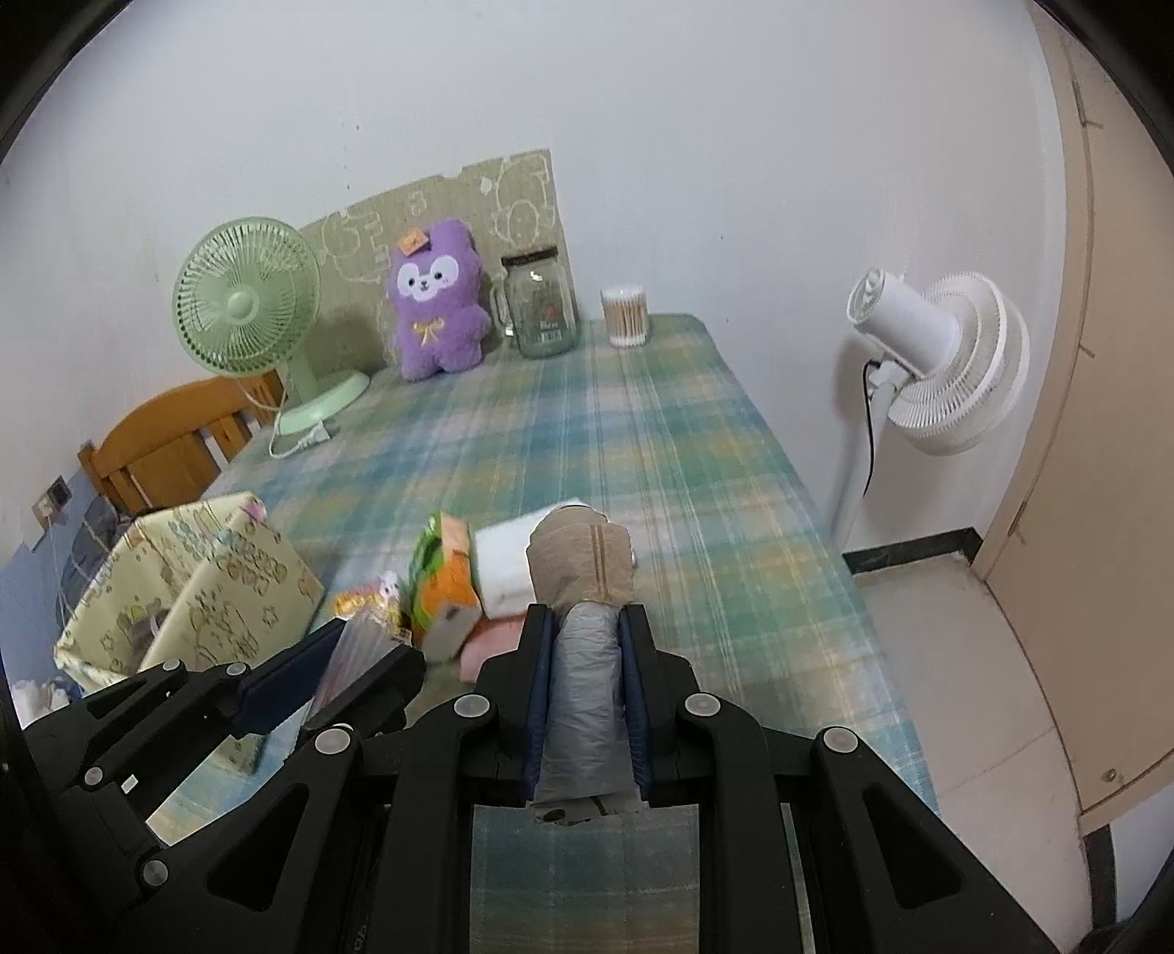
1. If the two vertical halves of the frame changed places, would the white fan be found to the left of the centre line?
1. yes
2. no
1
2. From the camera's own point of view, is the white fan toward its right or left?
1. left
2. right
2
